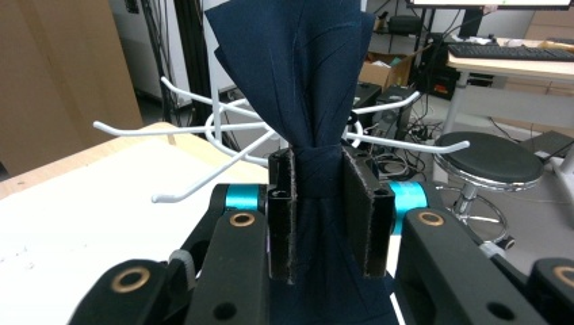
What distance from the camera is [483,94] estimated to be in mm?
1450

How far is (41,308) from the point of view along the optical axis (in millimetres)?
298

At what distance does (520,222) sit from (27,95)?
2.43 metres

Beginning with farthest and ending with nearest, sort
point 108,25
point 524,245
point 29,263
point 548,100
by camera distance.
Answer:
point 108,25 → point 548,100 → point 524,245 → point 29,263

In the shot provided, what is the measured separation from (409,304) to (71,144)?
208.7 cm

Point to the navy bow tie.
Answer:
(298, 87)

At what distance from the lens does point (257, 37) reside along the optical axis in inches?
3.43

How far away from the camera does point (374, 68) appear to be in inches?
85.94

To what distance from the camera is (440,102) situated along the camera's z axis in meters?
2.45

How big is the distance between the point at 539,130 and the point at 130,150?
7.813 ft

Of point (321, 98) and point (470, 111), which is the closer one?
point (321, 98)

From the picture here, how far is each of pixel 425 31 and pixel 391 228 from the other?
284.1 cm

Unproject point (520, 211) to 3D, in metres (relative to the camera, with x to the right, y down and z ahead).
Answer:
(1.067, 0.230, 1.334)

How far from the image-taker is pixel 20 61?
1.42m

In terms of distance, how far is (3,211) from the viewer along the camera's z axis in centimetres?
41.8

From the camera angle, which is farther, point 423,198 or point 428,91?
point 428,91

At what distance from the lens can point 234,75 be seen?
3.60 inches

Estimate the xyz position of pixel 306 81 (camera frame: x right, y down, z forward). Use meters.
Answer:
(0.006, -0.025, 0.093)
